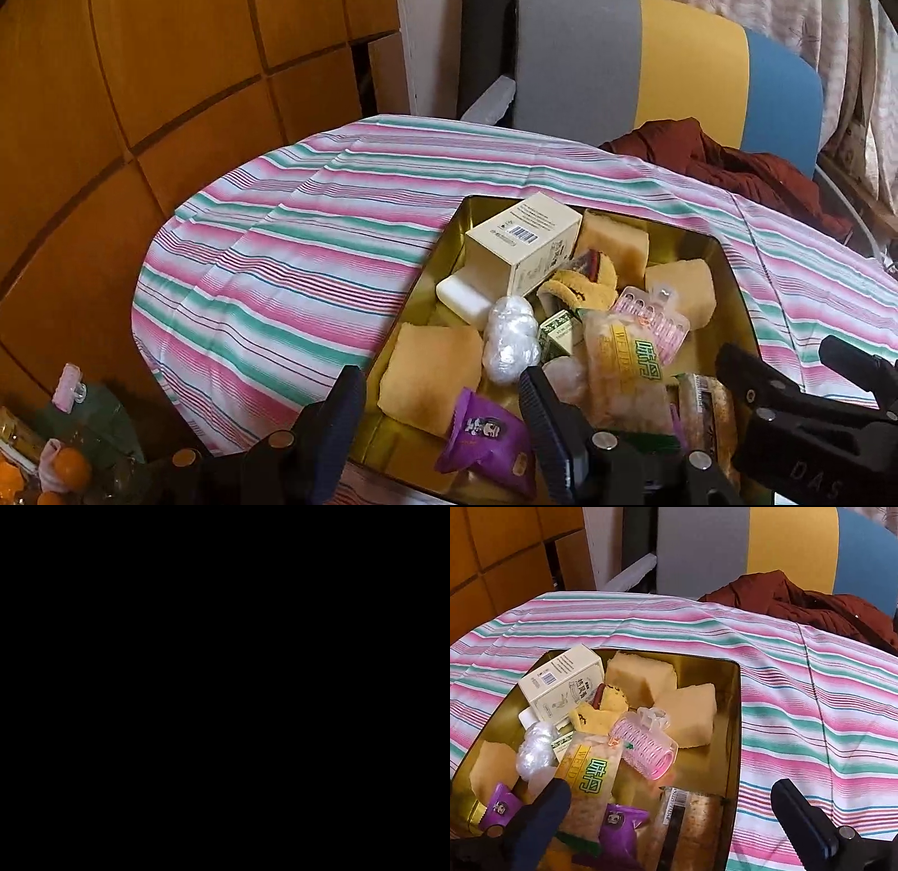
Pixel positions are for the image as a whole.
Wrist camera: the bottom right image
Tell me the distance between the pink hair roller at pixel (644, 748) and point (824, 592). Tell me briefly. It's about 988 mm.
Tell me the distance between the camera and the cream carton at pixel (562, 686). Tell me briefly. About 237 mm.
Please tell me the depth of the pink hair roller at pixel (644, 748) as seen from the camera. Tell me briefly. I'd estimate 204 mm.
